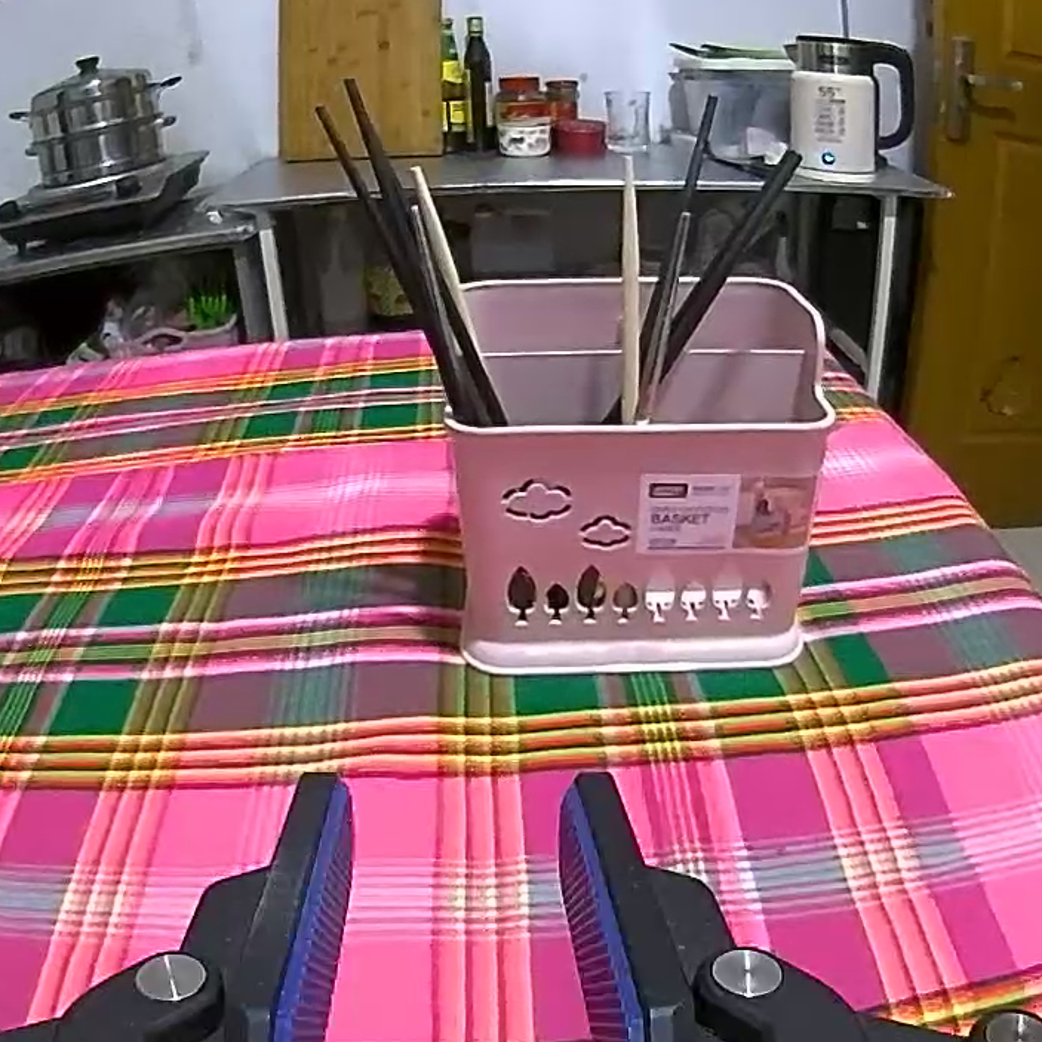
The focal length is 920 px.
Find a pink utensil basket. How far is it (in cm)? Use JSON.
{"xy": [614, 547], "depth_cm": 35.1}
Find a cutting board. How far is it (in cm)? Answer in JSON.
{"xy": [359, 5], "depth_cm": 146.7}
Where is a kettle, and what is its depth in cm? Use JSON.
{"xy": [836, 98], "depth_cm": 117.4}
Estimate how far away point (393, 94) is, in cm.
154.1
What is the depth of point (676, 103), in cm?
155.2
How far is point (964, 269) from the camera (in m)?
1.39
